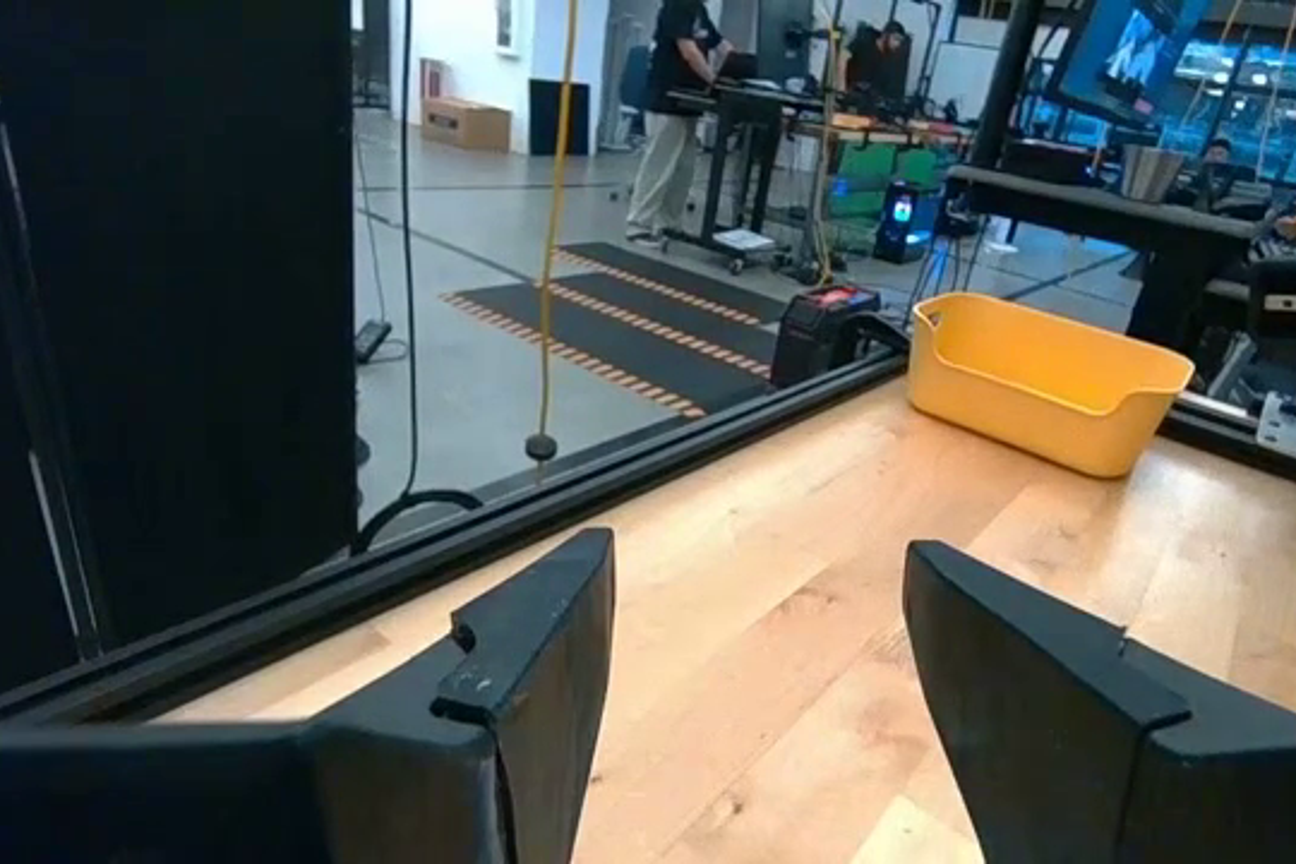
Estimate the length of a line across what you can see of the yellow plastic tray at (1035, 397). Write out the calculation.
Real span ~ 18.4 cm
Edge pixels: (915, 341), (1159, 422)
Apparent span = sqrt((1159 - 915)**2 + (422 - 341)**2) = 257 px
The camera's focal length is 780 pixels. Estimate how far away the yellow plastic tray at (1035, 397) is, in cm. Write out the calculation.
Distance = focal length * real span / apparent span = 780 * 18.4 / 257 = 55.8 cm
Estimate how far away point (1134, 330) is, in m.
1.267
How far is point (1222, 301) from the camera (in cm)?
115.4
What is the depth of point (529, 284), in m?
3.686
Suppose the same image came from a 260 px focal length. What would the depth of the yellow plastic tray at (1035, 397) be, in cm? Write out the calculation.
Distance = focal length * real span / apparent span = 260 * 18.4 / 257 = 18.6 cm
